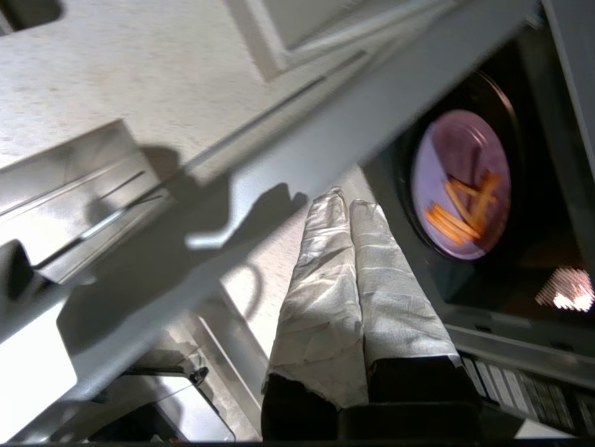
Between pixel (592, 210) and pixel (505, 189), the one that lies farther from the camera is pixel (505, 189).
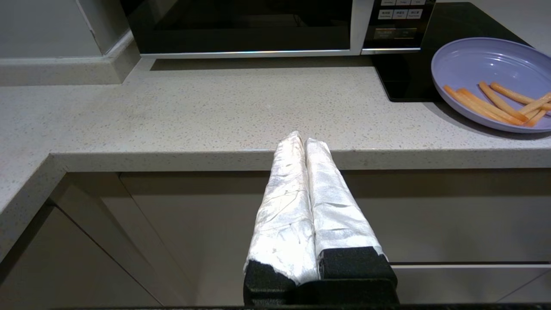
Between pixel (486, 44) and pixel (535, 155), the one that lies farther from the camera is pixel (486, 44).
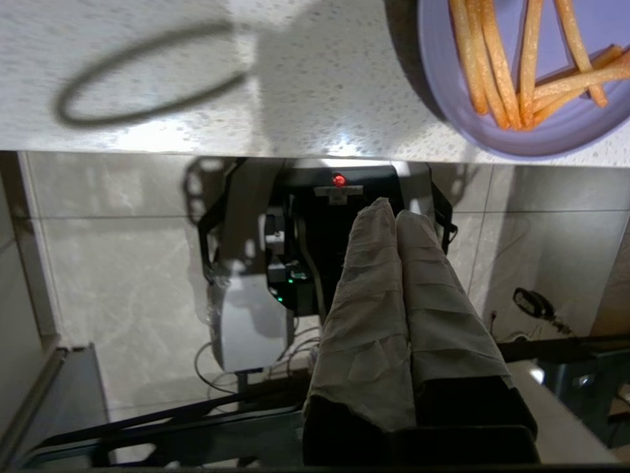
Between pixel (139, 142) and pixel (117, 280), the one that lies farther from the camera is pixel (117, 280).
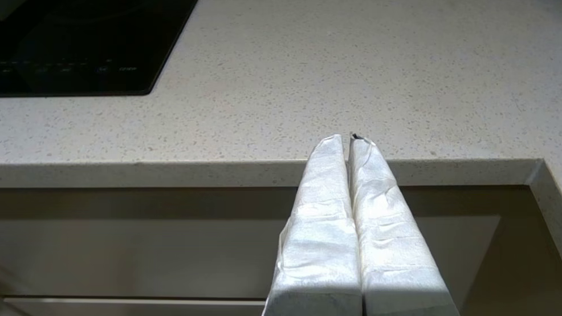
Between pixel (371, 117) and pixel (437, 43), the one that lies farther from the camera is pixel (437, 43).
